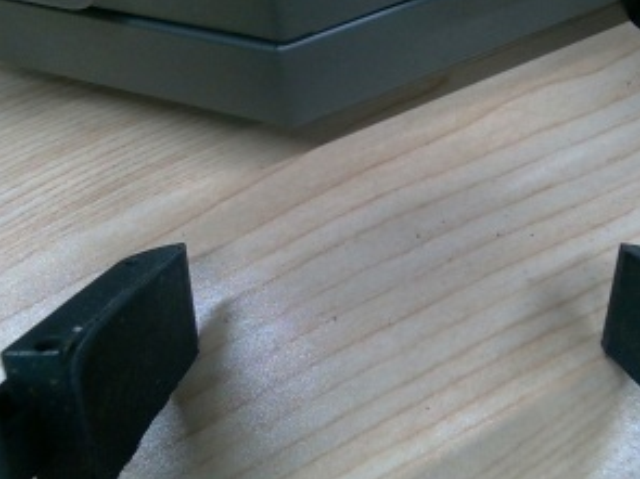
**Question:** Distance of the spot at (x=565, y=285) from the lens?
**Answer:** The camera sees the spot at (x=565, y=285) at a depth of 14.0 cm.

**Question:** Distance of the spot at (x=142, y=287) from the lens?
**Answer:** The camera sees the spot at (x=142, y=287) at a depth of 7.5 cm.

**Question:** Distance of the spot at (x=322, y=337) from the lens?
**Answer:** The camera sees the spot at (x=322, y=337) at a depth of 11.7 cm.

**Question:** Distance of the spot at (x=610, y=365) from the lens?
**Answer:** The camera sees the spot at (x=610, y=365) at a depth of 12.8 cm.

